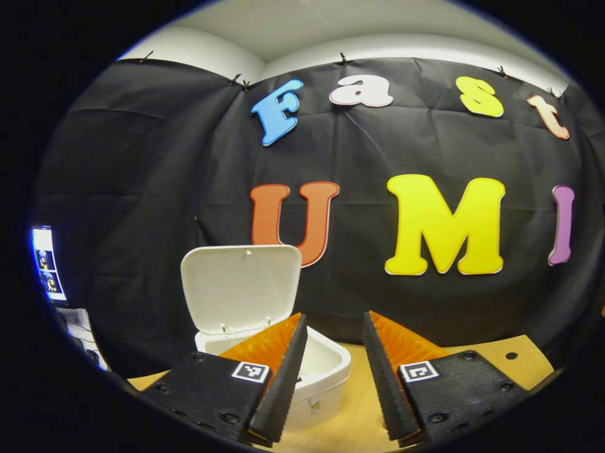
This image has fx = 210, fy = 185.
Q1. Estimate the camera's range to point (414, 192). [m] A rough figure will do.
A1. It's 0.44 meters away.

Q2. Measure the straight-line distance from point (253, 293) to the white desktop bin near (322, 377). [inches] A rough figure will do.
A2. 7 inches or so.

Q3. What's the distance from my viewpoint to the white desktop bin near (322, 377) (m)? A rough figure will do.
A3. Around 0.18 meters.

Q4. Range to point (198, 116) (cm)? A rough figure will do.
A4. That's 66 centimeters.

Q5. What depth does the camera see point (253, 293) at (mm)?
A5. That's 299 millimeters.

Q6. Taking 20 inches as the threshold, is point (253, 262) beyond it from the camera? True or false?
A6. False.

